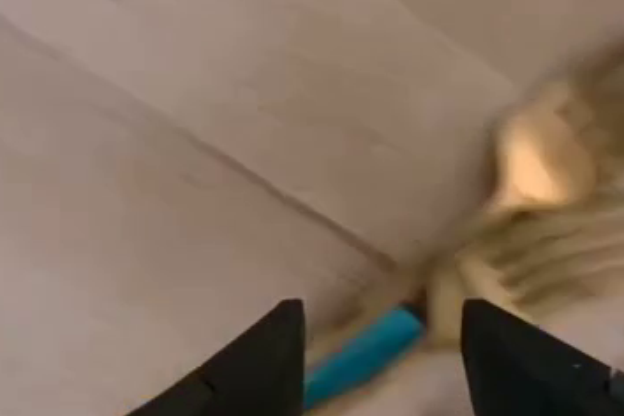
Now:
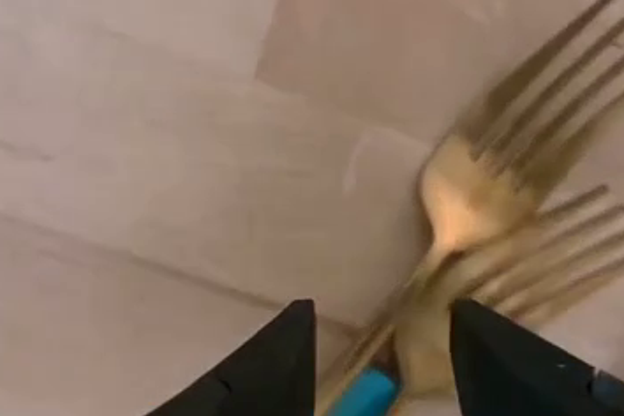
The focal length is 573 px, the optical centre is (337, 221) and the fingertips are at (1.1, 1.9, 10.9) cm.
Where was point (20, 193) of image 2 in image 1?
[74, 31]
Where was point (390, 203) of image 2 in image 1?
[463, 142]
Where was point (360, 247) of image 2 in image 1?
[419, 179]
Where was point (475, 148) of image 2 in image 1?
[566, 106]
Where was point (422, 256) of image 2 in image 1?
[480, 207]
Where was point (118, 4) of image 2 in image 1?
out of view
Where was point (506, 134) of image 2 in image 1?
[604, 101]
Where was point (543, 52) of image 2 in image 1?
out of view
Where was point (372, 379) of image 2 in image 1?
[395, 316]
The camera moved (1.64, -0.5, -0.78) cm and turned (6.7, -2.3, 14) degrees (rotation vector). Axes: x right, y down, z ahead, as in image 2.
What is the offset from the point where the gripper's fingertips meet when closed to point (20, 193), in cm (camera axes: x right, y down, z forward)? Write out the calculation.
Same point in image 1: (74, 31)
Lens distortion: small
Corrected for the turn = (74, 31) rotated by (-6.7, 2.3, -14) degrees = (79, 168)
Parallax in x = 79 - 20 = 59 px
Pixels from centre = 79 - 337 = -258 px
Depth = (focal length * move right - pixels from centre * move ahead) / parallax = (573 * 1.64 - (-258) * (-0.78)) / 59 = (939.72 - 201.24) / 59 = 738.48 / 59 = 12.5 cm
Right of the camera = (x - centre x) * depth / focal length = (20 - 337) * 12.5 / 573 = -6.9 cm
Down from the camera = (y - centre y) * depth / focal length = (193 - 221) * 12.5 / 573 = -0.6 cm
Offset = (right, down, depth) - fingertips = (-6.9, -0.6, 12.5) - (1.1, 1.9, 10.9) = (-8.0, -2.5, 1.6) cm
Is that point where the fingertips would close? no
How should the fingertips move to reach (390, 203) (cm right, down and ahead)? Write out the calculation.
Same point in image 1: (463, 142)
Lens distortion: small
Corrected for the turn = (463, 142) rotated by (-6.7, 2.3, -14) degrees = (471, 178)
Parallax in x = 471 - 390 = 81 px
Pixels from centre = 471 - 337 = 134 px
Depth = (focal length * move right - pixels from centre * move ahead) / parallax = (573 * 1.64 - 134 * (-0.78)) / 81 = (939.72 - (-104.52)) / 81 = 1044.24 / 81 = 12.9 cm
Right of the camera = (x - centre x) * depth / focal length = (390 - 337) * 12.9 / 573 = 1.2 cm
Down from the camera = (y - centre y) * depth / focal length = (203 - 221) * 12.9 / 573 = -0.4 cm
Offset = (right, down, depth) - fingertips = (1.2, -0.4, 12.9) - (1.1, 1.9, 10.9) = (0.1, -2.3, 2.0) cm
Is that point where the fingertips would close? no
